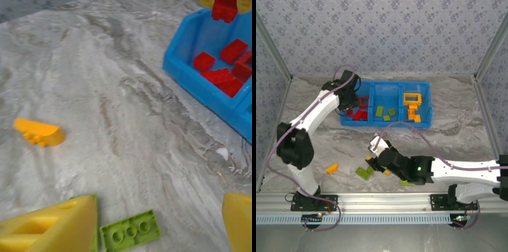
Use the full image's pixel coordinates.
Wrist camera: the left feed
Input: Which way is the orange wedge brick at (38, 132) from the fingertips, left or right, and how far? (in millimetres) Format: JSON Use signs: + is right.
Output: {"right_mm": -160}
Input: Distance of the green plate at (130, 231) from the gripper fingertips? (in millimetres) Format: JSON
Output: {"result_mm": 169}
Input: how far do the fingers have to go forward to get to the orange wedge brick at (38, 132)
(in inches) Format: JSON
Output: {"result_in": 7.0}
